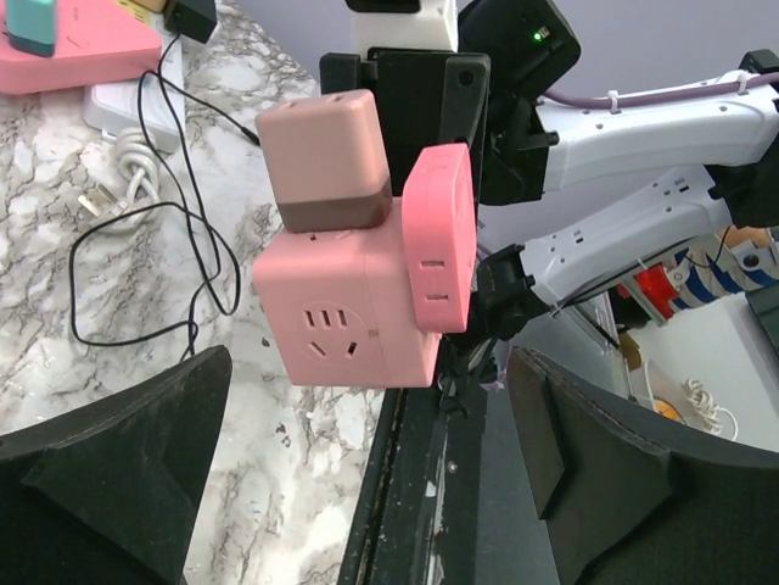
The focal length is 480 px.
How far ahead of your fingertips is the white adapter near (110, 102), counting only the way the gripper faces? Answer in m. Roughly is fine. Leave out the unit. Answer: 0.30
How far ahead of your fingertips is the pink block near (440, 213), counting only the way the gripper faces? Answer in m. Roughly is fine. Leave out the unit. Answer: 0.03
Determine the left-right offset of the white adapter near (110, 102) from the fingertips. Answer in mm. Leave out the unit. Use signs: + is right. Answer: -233
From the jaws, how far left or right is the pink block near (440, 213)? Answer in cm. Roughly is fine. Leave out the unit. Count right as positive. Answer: 2
